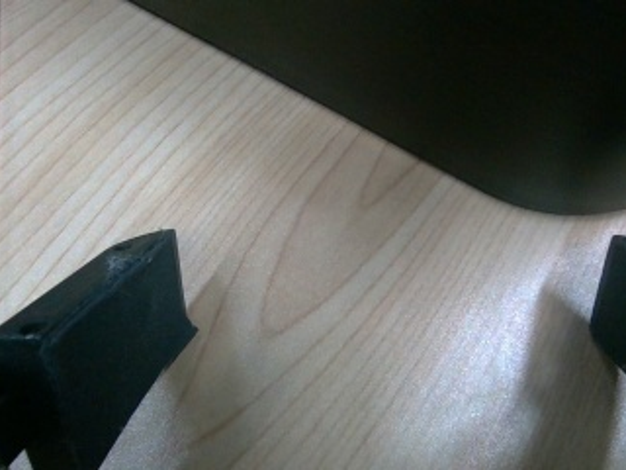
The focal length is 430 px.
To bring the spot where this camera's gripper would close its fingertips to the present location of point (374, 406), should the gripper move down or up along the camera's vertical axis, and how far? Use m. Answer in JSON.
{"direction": "down", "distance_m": 0.028}

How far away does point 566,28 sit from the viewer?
0.061 meters

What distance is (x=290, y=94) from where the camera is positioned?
4.91 inches

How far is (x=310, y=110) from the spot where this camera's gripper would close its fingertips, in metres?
0.048

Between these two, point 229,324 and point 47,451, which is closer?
point 47,451

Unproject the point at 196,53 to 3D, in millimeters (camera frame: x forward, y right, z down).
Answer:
(134, -36, -56)

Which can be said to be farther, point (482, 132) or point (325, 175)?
point (325, 175)

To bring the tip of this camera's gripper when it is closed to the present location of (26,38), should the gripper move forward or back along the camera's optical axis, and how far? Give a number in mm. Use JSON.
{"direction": "forward", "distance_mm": 30}

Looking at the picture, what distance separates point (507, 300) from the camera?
9.5cm

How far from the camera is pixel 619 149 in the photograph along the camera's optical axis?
76 millimetres

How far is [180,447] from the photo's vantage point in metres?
0.088

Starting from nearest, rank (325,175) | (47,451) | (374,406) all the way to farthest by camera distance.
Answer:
(47,451) → (374,406) → (325,175)

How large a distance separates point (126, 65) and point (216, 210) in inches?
2.39

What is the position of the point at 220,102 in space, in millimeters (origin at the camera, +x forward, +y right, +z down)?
(125, -27, -38)

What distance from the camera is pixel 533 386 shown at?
0.285 feet

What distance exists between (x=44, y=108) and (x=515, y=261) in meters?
0.136

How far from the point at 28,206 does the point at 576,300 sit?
0.451ft

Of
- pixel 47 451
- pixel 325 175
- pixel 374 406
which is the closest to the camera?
pixel 47 451

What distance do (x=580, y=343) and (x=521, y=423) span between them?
2.3 centimetres

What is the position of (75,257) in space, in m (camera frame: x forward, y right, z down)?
(0.108, -0.057, 0.005)

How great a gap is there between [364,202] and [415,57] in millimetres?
37

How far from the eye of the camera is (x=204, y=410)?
0.091m

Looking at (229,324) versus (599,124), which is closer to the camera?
(599,124)

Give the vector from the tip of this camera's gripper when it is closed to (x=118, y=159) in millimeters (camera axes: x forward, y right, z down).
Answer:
(7, -71, -28)

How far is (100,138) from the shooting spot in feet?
0.402

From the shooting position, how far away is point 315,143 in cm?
11.7
